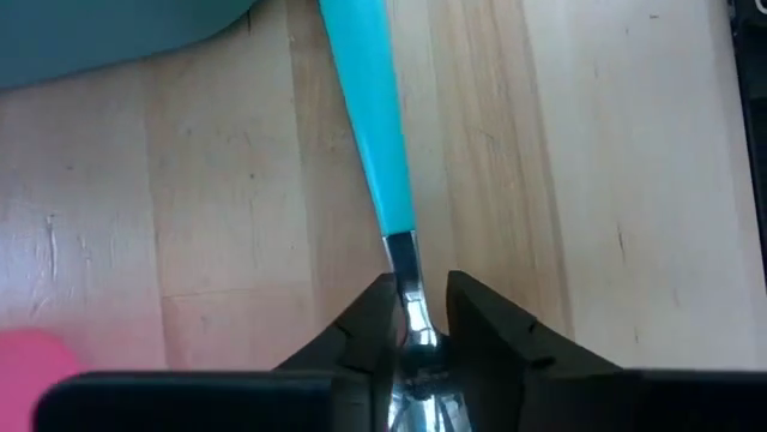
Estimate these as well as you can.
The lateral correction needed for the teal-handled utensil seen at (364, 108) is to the left.
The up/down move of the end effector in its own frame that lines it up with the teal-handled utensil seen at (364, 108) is 1.9 inches up.
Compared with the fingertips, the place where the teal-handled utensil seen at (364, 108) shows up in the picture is higher.
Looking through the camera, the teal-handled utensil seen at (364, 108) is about 4.0 inches away.
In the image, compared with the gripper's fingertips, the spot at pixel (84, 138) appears higher.
